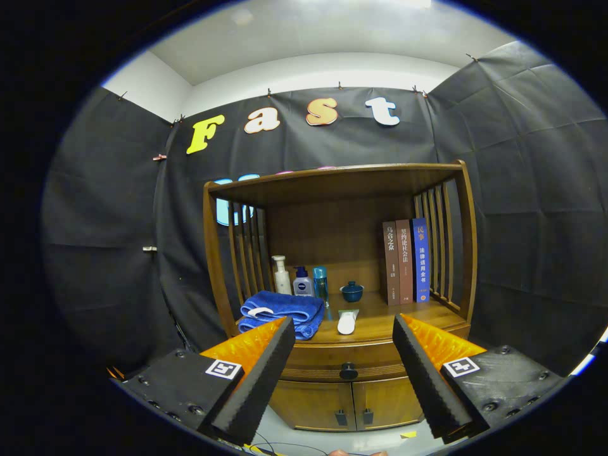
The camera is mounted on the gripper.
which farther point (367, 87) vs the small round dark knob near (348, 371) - Point (367, 87)
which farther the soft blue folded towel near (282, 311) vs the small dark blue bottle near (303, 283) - The small dark blue bottle
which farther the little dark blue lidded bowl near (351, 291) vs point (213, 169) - Point (213, 169)
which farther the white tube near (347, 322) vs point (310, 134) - Point (310, 134)
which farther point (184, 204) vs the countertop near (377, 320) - Point (184, 204)
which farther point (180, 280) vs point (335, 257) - Point (180, 280)
